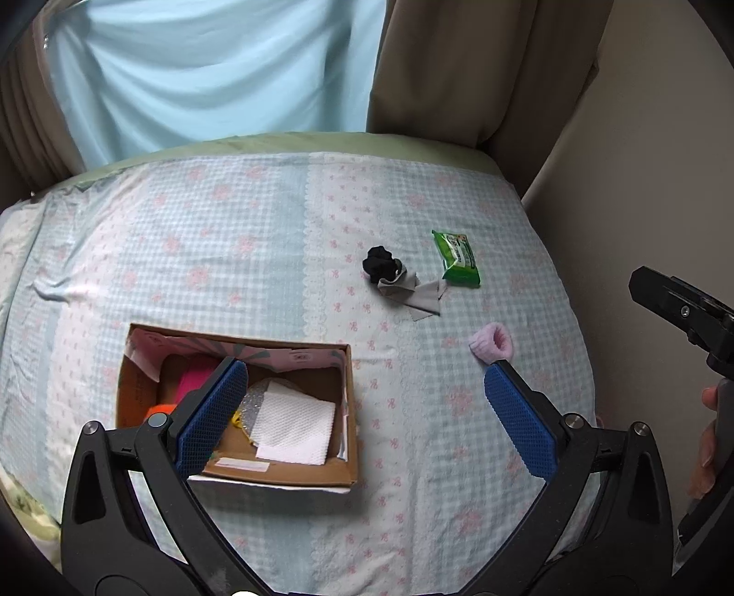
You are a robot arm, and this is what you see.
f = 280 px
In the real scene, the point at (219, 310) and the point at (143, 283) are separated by 19.0 cm, point to point.
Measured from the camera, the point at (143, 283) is 41.8 cm away.
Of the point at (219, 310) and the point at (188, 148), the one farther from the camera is the point at (188, 148).
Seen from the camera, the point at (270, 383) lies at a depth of 35.4 cm.
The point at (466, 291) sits 49.2 cm from the camera.
